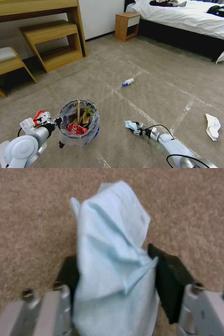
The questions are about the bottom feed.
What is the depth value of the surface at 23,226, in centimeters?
around 14.9 cm

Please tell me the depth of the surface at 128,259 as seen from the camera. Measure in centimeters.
around 11.4 cm

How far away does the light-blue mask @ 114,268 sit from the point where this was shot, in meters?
around 0.112 m

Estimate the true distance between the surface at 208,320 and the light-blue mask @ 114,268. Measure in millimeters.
around 64 mm

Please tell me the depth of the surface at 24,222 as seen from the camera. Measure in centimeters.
around 15.2 cm

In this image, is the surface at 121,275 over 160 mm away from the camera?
nope

